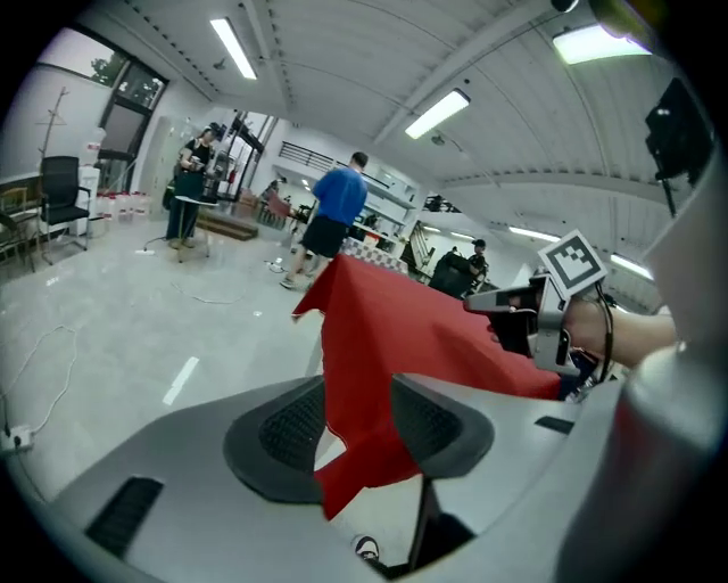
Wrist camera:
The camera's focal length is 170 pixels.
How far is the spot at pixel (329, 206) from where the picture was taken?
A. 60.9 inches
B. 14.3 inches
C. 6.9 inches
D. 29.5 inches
A.
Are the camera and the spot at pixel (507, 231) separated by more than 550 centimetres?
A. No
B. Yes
A.
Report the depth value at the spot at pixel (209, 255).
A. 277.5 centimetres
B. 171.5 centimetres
B.
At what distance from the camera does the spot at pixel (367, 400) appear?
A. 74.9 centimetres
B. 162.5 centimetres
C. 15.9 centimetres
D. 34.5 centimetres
C.
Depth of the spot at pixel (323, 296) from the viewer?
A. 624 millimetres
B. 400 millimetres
A.
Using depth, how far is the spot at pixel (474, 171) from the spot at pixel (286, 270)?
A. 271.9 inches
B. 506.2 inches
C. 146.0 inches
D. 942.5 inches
C.
